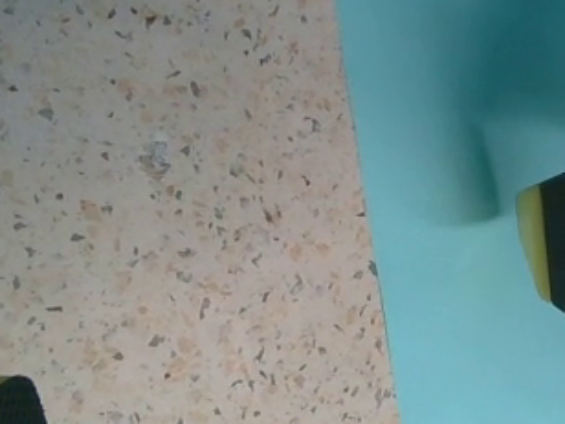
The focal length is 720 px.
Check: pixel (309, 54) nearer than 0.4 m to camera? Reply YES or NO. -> YES
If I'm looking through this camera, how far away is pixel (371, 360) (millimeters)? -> About 206 mm
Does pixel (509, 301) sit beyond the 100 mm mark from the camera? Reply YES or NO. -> YES
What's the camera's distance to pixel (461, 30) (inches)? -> About 9.0 in
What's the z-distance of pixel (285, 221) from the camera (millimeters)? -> About 189 mm
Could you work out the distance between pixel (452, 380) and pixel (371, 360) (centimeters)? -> About 3.6 cm
